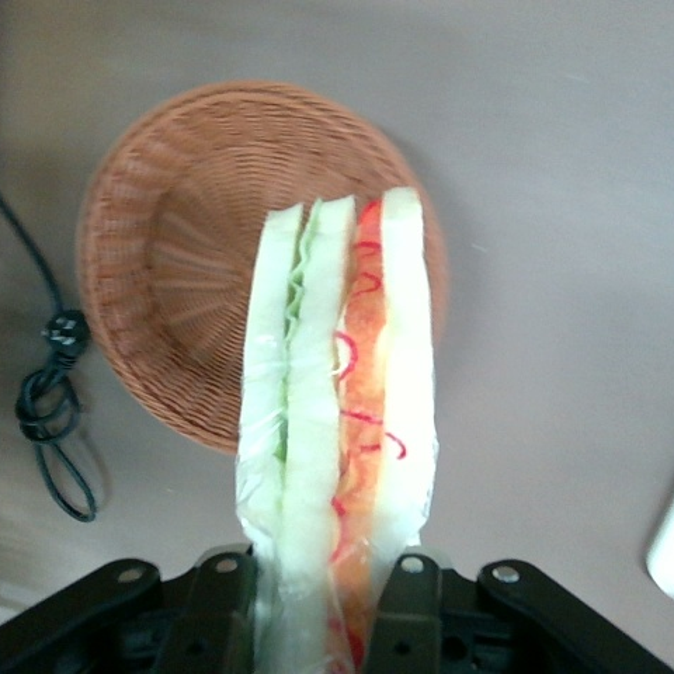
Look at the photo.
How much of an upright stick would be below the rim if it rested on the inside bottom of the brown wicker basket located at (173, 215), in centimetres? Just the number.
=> 4.8
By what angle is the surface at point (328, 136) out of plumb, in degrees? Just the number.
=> 30
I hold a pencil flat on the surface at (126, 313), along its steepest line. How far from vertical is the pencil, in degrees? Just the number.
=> 35
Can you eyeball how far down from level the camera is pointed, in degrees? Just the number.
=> 71
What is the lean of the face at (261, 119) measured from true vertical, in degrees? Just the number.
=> 30
